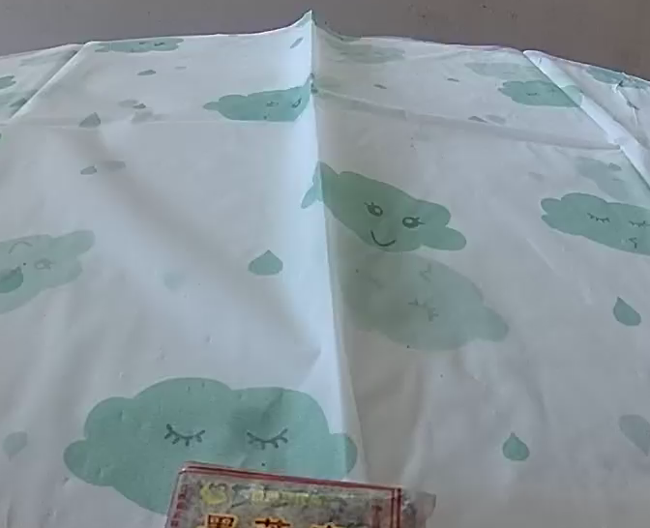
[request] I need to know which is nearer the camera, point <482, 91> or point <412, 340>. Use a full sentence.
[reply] Comparing point <482, 91> and point <412, 340>, the smaller distance from the camera belongs to point <412, 340>.
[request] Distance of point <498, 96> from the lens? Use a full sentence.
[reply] The depth at point <498, 96> is 35 cm.
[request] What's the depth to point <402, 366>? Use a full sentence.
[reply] The range from the camera to point <402, 366> is 17 cm.
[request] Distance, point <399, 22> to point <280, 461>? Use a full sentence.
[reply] From point <399, 22> to point <280, 461> it is 102 cm.
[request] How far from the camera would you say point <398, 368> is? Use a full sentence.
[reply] The depth of point <398, 368> is 17 cm.
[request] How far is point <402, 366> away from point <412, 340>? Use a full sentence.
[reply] Point <402, 366> and point <412, 340> are 1 cm apart.
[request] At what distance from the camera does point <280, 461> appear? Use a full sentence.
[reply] The camera sees point <280, 461> at a depth of 14 cm.
